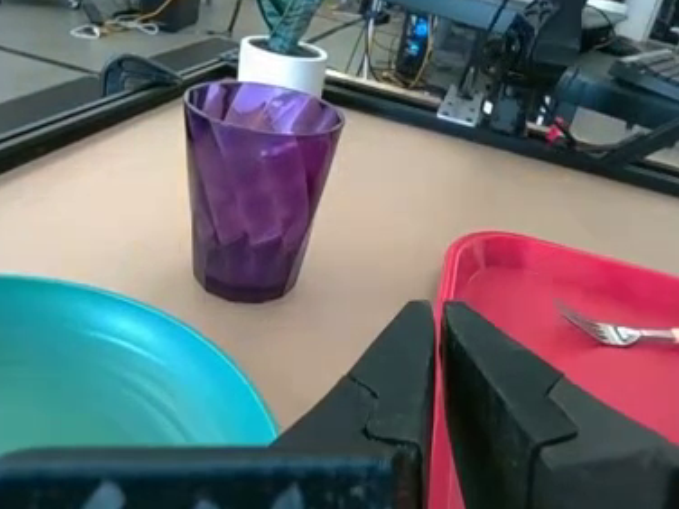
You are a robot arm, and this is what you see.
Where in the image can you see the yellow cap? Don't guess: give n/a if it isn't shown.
n/a
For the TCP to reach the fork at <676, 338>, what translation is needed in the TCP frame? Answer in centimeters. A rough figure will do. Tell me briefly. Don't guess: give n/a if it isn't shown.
That's 20 cm to the right, 17 cm down and 27 cm forward.
